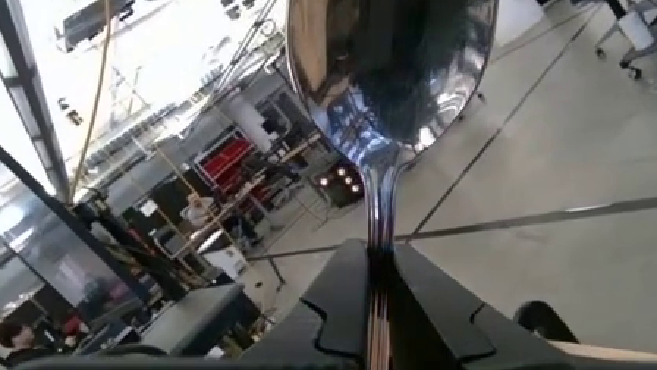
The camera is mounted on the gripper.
Operator: Length of the straight line joining the spot at pixel (654, 103) and the metal spoon at pixel (389, 40)?
Robot: About 3.12 m.
Operator: How far is the metal spoon at pixel (389, 40) from me, looking through this camera?
Robot: About 0.09 m.
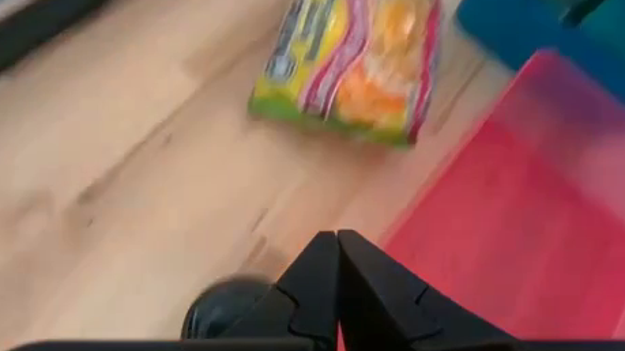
Operator: Length of the straight line joining the spot at pixel (343, 41) and the spice jar at pixel (226, 310)?
Robot: About 0.20 m.
Operator: How far is the spice jar at pixel (226, 310) from me, looking through this camera?
Robot: About 0.16 m.
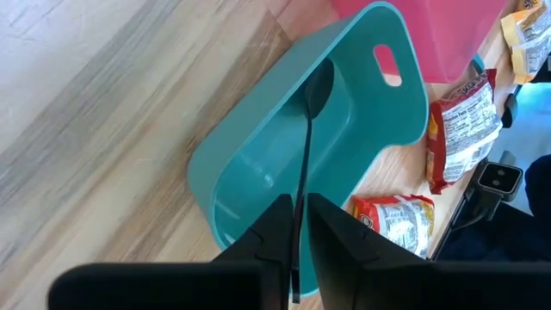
Operator: Length of the straight line joining the spot at pixel (346, 71) and the spot at pixel (52, 71)?
Robot: About 0.17 m.
Operator: How far is the spot at pixel (227, 215) from me, looking through this camera?
Robot: About 0.18 m.
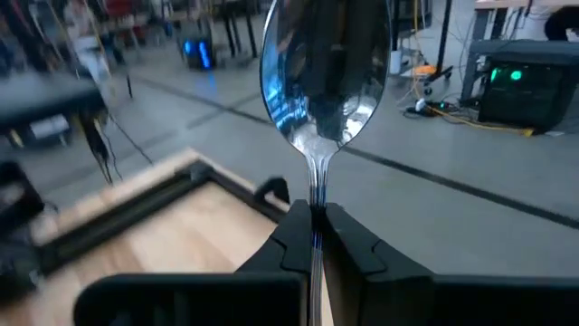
Operator: Length of the straight line joining the spot at pixel (429, 166) and the metal spoon at pixel (326, 77)?
Robot: About 2.16 m.
Operator: How far is the metal spoon at pixel (326, 77) from me, looking through this camera?
Robot: About 0.09 m.
